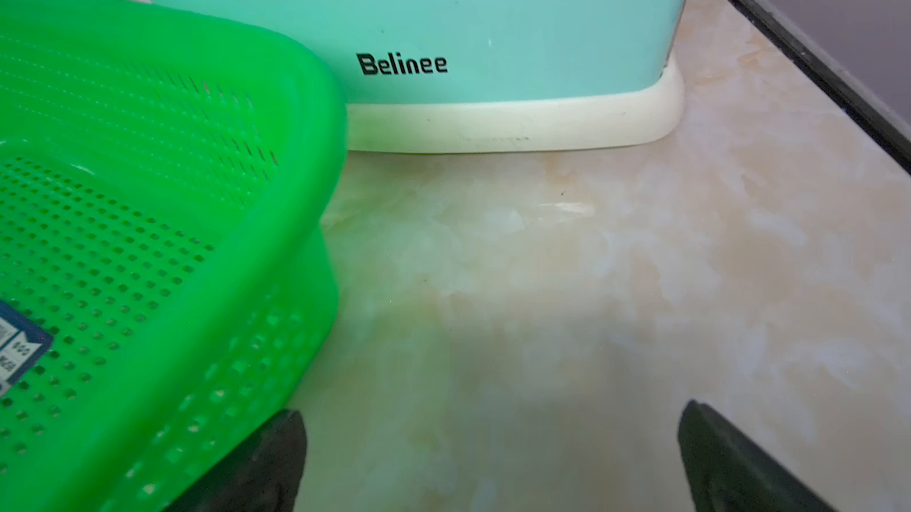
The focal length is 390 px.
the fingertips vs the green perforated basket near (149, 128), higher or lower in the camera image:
lower
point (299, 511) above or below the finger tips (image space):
below
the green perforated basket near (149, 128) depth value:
19 cm
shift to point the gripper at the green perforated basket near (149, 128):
left 17 cm, then up 4 cm
